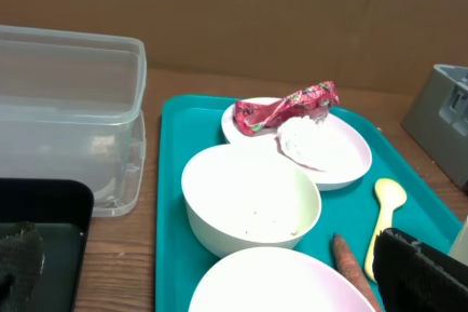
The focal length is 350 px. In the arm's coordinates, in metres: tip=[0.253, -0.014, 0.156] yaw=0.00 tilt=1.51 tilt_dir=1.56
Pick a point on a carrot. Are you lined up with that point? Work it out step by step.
Carrot: at (345, 262)
Spot straight below the gripper: below the picture
Offset right in the picture ≈ 0.136 m
Offset up in the picture ≈ 0.123 m
Picture right, in the arm's axes = (cos(yaw), sin(yaw)) = (cos(0.00), sin(0.00)) = (1.000, 0.000)
Picture up, in the arm's axes = (-sin(yaw), cos(yaw)) = (0.000, 1.000)
Move = offset right × picture right + offset up × picture up = 0.136 × (1.000, 0.000) + 0.123 × (0.000, 1.000) = (0.136, 0.123) m
Goal = tip + move = (0.253, -0.014) + (0.136, 0.123) = (0.389, 0.109) m
Length of the move = √(0.136² + 0.123²) = 0.183 m
Lined up (within 0.02 m)? 0.183 ≥ 0.02, so no
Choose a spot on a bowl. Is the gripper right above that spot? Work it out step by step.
Bowl: at (252, 197)
Spot straight below the gripper: below the picture
Offset right in the picture ≈ 0.066 m
Offset up in the picture ≈ 0.190 m
Picture right, in the arm's axes = (cos(yaw), sin(yaw)) = (cos(0.00), sin(0.00)) = (1.000, 0.000)
Picture up, in the arm's axes = (-sin(yaw), cos(yaw)) = (0.000, 1.000)
Move = offset right × picture right + offset up × picture up = 0.066 × (1.000, 0.000) + 0.190 × (0.000, 1.000) = (0.066, 0.190) m
Goal = tip + move = (0.253, -0.014) + (0.066, 0.190) = (0.319, 0.176) m
Length of the move = √(0.066² + 0.190²) = 0.201 m
Lined up (within 0.02 m)? 0.201 ≥ 0.02, so no
